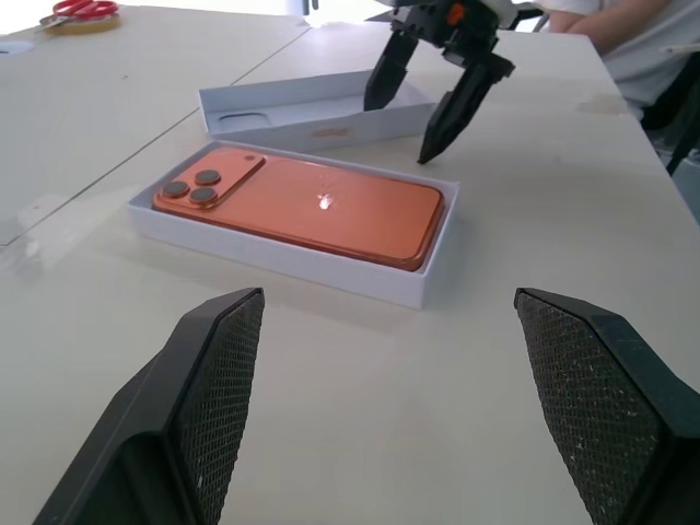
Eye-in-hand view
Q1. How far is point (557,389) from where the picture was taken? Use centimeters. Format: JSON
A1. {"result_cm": 8.6}

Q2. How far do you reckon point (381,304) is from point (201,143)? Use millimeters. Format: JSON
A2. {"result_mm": 226}

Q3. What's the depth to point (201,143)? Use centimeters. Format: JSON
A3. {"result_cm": 35.2}

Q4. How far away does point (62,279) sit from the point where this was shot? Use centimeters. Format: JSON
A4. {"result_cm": 22.8}

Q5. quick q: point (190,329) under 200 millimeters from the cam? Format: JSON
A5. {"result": true}

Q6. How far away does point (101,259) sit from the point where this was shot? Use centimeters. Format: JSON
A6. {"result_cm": 24.0}

